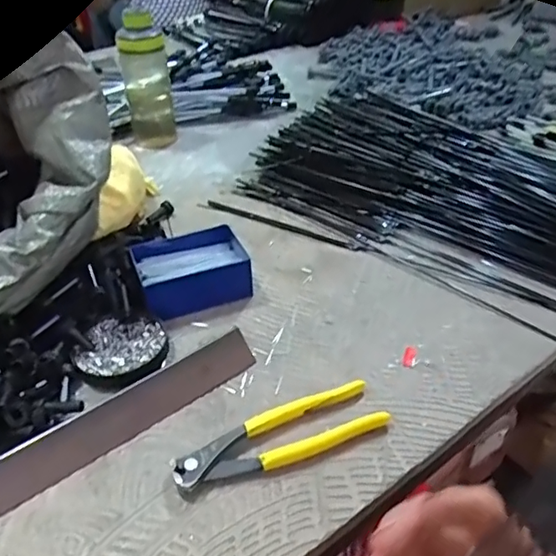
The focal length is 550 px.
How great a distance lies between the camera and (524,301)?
545 millimetres

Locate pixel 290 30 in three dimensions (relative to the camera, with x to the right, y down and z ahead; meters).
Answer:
(0.034, -0.668, 1.504)

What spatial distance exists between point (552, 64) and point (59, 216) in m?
1.242

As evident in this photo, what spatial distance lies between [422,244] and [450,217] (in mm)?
52

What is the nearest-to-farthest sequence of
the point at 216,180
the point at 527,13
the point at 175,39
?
the point at 216,180
the point at 175,39
the point at 527,13

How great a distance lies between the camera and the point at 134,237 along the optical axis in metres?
0.622

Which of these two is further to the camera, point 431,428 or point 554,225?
point 554,225

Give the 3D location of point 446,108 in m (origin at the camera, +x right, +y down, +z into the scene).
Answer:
(0.313, -0.315, 1.031)

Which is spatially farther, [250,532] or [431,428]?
[431,428]

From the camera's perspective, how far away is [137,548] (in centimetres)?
36.1

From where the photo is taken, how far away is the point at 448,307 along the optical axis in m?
0.553

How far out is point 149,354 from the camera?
0.503 m

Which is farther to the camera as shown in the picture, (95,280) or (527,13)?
(527,13)

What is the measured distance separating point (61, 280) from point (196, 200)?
0.253 m

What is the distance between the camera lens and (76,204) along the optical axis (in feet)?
1.587

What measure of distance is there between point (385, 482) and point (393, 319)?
0.181 metres

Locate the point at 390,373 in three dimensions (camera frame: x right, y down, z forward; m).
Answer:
(0.098, 0.083, 0.480)

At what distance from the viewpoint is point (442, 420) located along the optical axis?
0.433 metres

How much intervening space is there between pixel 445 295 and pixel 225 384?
0.247 m

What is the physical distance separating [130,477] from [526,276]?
430 millimetres

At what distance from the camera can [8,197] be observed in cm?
63.0

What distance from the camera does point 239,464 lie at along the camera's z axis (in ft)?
1.314

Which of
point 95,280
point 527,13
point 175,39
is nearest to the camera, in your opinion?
point 95,280
